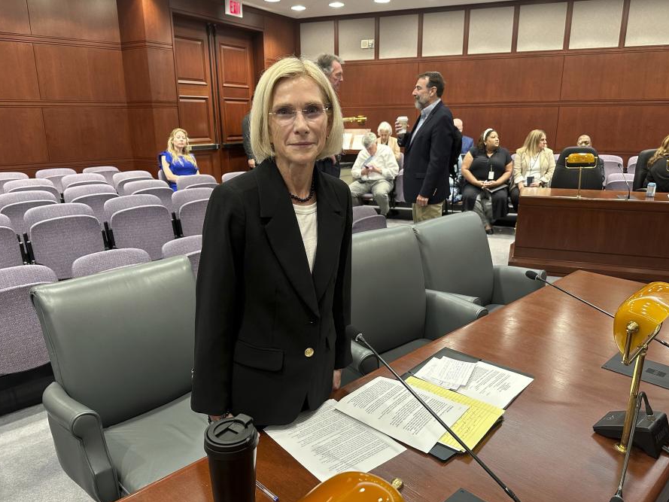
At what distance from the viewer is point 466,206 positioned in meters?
6.61

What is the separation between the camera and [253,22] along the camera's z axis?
909 cm

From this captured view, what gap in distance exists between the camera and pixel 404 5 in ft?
29.0

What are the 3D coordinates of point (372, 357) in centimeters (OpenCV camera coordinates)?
(14, 40, 188)

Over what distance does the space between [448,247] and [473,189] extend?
13.9ft

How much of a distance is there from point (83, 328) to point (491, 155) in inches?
236

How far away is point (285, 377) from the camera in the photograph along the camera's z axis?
1.18 metres

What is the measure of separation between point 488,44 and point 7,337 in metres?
8.72

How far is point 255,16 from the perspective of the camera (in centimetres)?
910

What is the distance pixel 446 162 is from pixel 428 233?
1.61 m

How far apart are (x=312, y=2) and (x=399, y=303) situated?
7767mm

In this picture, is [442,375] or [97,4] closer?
[442,375]

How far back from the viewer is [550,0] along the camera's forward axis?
8232 mm

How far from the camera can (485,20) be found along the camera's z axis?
871cm

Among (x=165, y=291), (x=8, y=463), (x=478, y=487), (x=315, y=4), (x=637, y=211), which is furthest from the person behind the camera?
(x=315, y=4)

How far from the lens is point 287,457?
1075mm

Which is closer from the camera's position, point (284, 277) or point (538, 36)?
point (284, 277)

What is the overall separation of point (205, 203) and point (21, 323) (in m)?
1.99

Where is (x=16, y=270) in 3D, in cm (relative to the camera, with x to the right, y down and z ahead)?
(-149, 9, 234)

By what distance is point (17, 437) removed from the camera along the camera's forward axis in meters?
2.26

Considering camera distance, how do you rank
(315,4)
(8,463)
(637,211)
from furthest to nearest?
(315,4)
(637,211)
(8,463)

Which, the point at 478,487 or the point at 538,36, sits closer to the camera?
the point at 478,487

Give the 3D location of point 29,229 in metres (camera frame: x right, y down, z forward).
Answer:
(-2.02, -0.14, 3.32)
